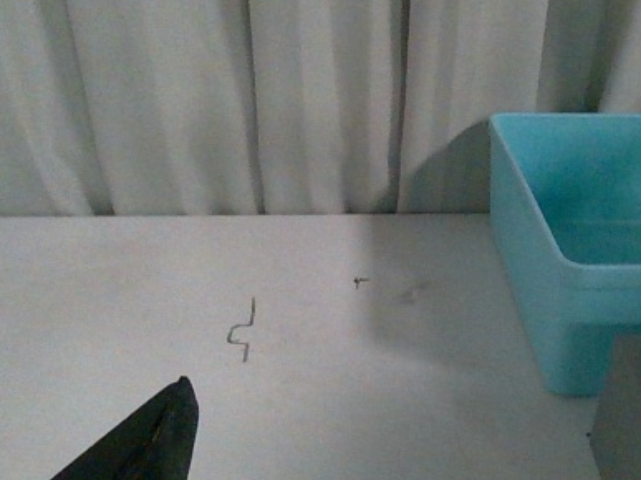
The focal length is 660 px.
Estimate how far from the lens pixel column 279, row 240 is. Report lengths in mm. roughly 583 mm
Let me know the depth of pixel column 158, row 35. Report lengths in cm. roughly 52.8 cm
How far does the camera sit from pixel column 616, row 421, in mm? roughly 322 mm
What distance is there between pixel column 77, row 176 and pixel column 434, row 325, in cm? roughly 35.6 cm
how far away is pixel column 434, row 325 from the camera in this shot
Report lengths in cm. roughly 47.3 cm
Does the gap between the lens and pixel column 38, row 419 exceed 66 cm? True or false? false
